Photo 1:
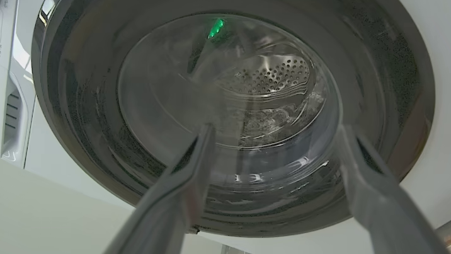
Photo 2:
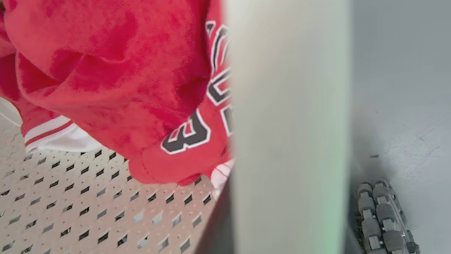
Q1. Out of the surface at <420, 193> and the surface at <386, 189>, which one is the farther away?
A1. the surface at <420, 193>

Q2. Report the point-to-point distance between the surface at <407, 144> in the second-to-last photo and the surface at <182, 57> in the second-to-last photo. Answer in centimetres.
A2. approximately 31.2 cm

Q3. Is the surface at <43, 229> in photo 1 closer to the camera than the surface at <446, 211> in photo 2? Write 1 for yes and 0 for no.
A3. 0

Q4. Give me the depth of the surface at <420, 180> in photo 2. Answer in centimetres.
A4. approximately 41.5 cm

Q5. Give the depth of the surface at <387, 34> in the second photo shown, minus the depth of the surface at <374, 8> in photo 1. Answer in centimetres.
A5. 10.9 cm

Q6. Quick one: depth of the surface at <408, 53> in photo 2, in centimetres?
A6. approximately 37.0 cm

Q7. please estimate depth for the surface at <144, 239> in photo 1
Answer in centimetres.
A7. approximately 7.5 cm

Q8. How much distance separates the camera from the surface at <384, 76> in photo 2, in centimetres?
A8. approximately 39.2 cm

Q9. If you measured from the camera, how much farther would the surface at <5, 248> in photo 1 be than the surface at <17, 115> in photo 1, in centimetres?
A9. approximately 65.5 cm

